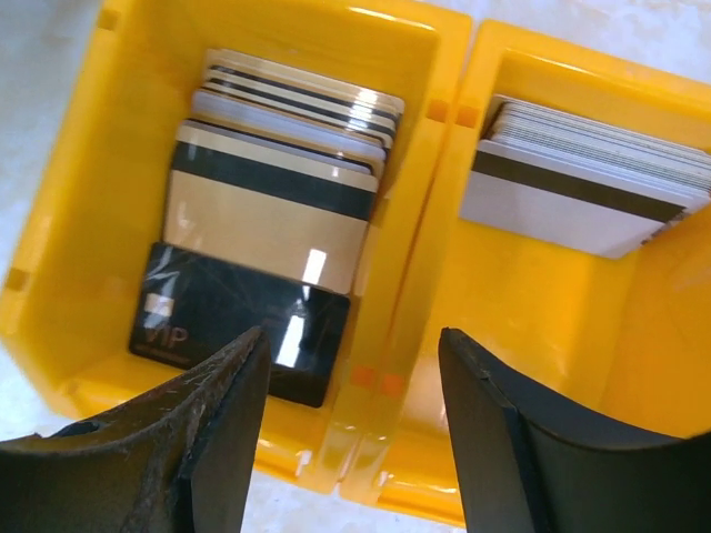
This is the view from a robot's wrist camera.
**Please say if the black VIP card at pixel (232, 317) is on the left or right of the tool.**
Left.

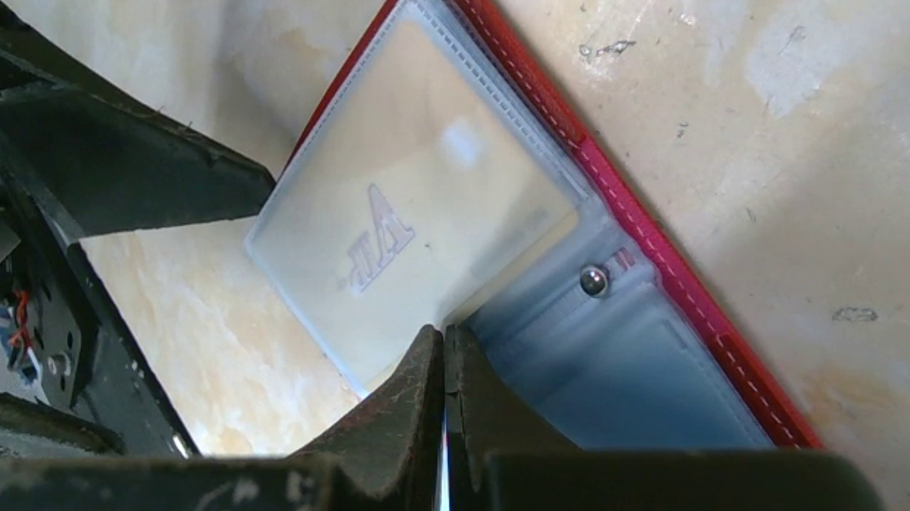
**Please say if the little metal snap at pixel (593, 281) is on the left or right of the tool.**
Right.

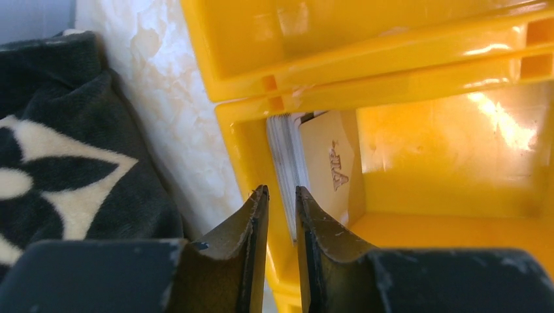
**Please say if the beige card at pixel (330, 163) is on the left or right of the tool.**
Right.

